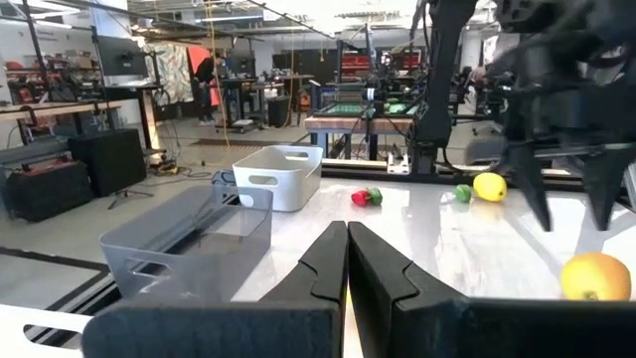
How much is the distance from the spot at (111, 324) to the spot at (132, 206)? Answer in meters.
3.232 meters.
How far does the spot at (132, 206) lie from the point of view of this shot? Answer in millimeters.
2818 millimeters.
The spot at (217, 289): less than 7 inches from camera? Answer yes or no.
No.
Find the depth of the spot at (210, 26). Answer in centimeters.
444.6 centimeters.
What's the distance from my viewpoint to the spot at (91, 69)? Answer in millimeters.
3469 millimeters.
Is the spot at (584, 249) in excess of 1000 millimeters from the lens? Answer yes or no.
No.
